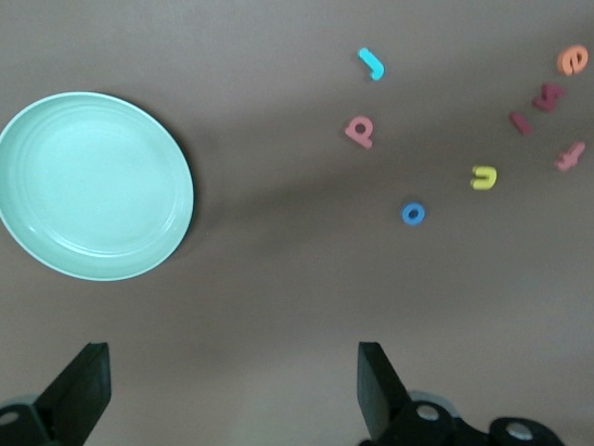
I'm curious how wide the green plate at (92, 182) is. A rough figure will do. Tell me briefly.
roughly 8 inches

